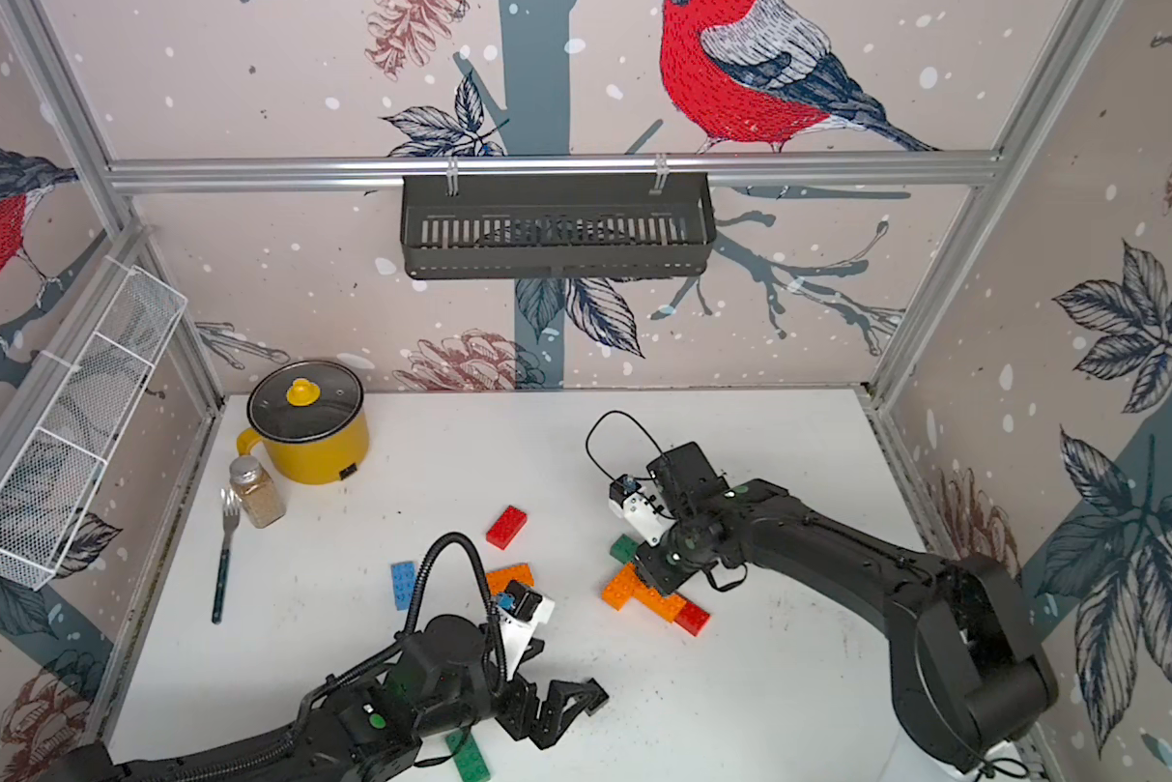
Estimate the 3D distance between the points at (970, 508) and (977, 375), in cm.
19.4
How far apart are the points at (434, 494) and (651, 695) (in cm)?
43.5
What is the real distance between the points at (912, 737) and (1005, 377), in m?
0.634
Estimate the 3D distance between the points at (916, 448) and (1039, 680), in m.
0.766
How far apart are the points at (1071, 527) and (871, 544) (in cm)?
44.9
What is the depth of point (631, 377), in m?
1.254
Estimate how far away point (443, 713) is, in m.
0.660
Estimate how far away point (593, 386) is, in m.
1.260
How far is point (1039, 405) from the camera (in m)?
0.878
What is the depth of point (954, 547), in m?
1.078
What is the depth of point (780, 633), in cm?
94.9
